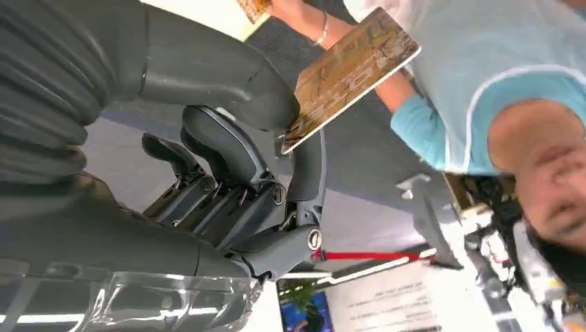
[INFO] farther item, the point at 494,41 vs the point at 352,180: The point at 352,180
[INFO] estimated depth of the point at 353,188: 3.24 m
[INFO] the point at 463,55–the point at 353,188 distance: 2.71 m
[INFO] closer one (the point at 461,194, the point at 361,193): The point at 461,194
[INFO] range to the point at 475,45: 0.56 m
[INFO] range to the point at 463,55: 0.58 m
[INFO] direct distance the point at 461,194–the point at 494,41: 1.82 m
